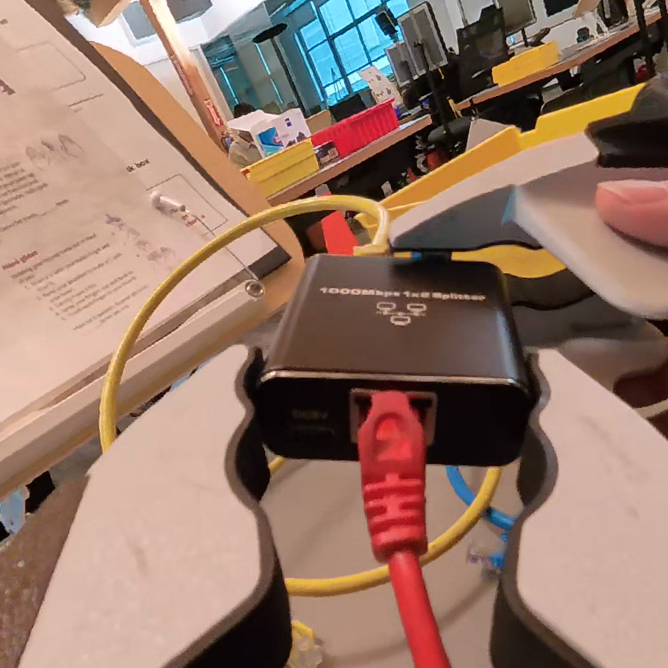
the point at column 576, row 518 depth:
3.0 in
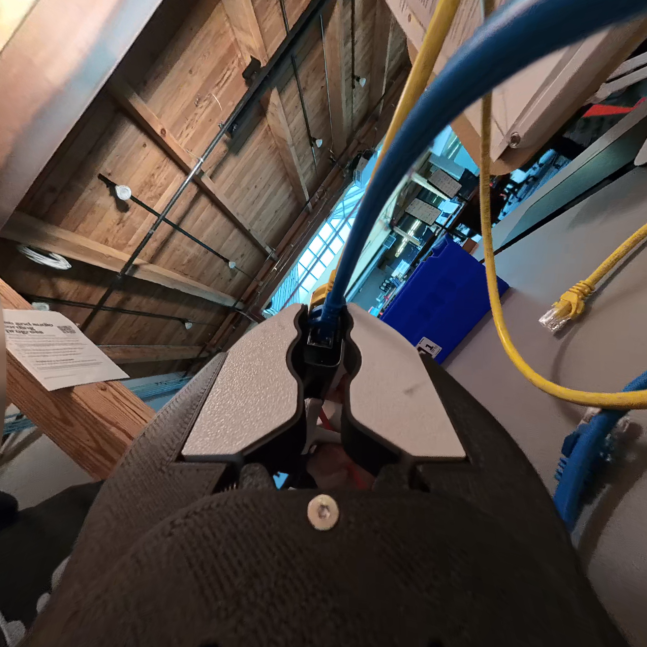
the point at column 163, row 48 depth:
86.0 in
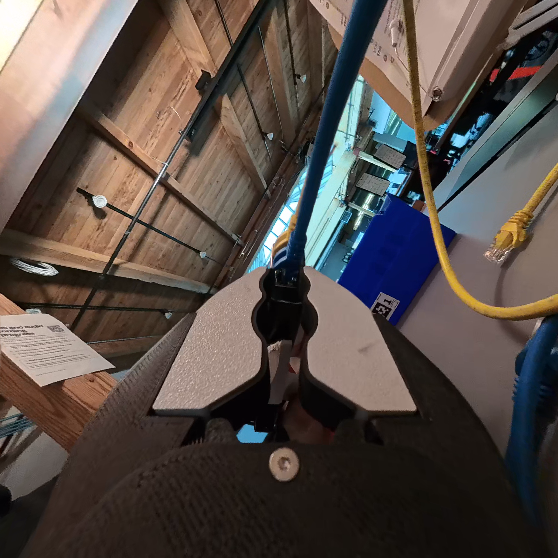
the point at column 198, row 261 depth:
198.6 in
